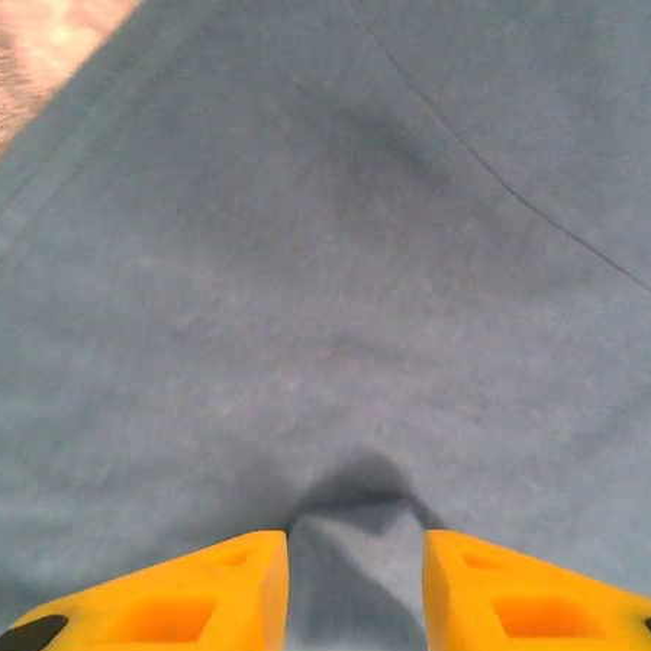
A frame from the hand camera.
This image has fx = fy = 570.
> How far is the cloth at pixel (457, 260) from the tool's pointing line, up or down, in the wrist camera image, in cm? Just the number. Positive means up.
3.2
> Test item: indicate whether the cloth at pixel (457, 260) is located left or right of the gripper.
right
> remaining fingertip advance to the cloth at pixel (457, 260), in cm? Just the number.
6.5
